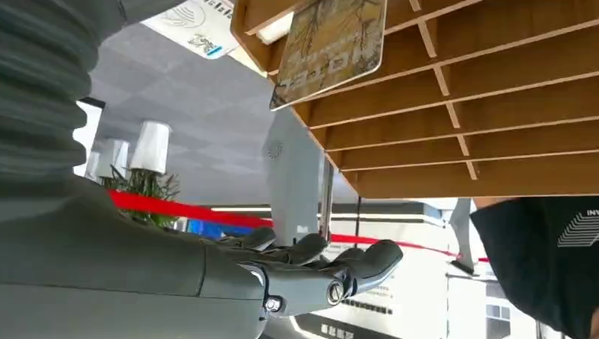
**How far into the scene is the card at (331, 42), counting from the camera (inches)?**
5 inches

